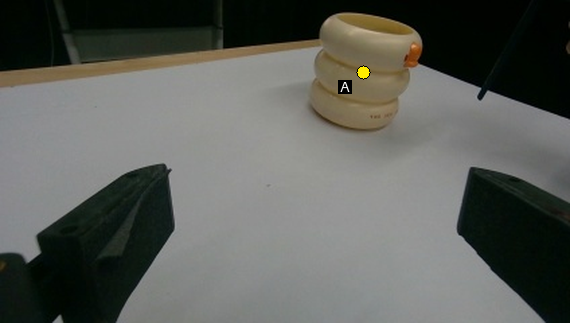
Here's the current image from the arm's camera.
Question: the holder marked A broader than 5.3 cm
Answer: Yes.

